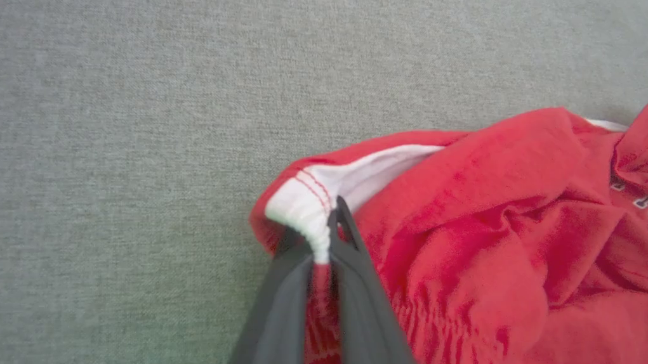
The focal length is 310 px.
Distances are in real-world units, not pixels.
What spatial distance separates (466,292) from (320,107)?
0.317 ft

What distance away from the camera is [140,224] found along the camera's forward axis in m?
0.11

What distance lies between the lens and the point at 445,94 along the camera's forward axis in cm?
16.2

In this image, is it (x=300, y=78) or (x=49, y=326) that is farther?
(x=300, y=78)

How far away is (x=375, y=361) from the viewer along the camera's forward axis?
0.188 ft

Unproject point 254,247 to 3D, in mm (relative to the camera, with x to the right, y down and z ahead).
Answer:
(-27, 25, 116)

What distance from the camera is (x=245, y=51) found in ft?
0.45

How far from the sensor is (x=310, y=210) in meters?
0.09

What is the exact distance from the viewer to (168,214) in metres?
0.11

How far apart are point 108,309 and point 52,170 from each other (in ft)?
0.18

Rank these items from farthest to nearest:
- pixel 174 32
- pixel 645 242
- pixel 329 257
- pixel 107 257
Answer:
1. pixel 645 242
2. pixel 174 32
3. pixel 107 257
4. pixel 329 257

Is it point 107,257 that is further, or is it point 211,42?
point 211,42

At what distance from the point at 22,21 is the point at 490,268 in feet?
0.71

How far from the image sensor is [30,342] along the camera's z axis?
0.09m

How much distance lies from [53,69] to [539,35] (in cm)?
26.8

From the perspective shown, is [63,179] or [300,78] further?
[300,78]

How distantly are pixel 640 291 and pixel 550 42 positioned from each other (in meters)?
0.15

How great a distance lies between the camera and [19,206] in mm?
98

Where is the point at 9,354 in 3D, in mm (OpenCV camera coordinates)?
(-101, 56, 88)

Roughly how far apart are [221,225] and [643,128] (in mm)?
236

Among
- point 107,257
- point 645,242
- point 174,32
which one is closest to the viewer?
point 107,257

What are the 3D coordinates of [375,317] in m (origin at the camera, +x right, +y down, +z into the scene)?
(0.011, 0.028, 0.065)

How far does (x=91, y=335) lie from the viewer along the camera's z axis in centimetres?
9.6
